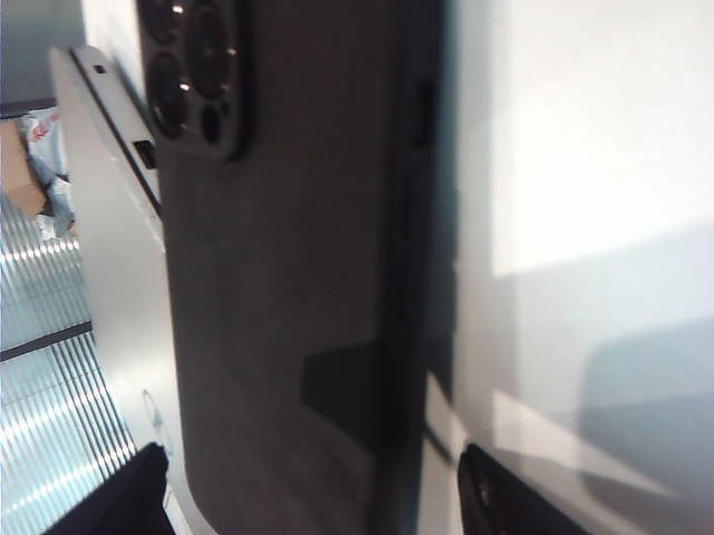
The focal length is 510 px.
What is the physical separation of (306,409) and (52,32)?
2.60 m

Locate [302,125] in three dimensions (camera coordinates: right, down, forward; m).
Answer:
(-0.010, -0.024, 0.087)

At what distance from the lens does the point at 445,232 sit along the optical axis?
0.09 m

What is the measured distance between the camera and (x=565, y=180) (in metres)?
0.07

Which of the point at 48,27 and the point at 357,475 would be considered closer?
the point at 357,475

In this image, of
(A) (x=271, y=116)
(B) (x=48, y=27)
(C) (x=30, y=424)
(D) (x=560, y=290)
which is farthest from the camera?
(B) (x=48, y=27)

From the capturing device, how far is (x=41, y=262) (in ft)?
6.48

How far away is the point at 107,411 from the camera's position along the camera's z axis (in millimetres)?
2026

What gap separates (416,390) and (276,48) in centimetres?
7.2

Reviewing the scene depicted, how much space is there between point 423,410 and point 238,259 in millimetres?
52

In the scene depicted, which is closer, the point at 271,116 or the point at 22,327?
the point at 271,116

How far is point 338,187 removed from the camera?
0.277 feet

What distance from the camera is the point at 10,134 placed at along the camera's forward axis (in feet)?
4.45

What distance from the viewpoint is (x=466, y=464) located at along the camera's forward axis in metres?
0.09

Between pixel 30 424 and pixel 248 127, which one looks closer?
pixel 248 127

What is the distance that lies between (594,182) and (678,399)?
2.9 centimetres

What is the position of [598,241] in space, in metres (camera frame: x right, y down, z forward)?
(0.030, -0.003, 0.065)

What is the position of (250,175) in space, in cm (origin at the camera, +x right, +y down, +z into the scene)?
(-2.3, -1.8, 10.1)

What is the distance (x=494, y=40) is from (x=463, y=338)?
4.9 centimetres

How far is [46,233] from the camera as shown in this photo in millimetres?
1409

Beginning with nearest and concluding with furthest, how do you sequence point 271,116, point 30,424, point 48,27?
point 271,116
point 30,424
point 48,27

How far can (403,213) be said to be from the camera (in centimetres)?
8.0

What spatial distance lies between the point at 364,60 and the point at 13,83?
2494mm
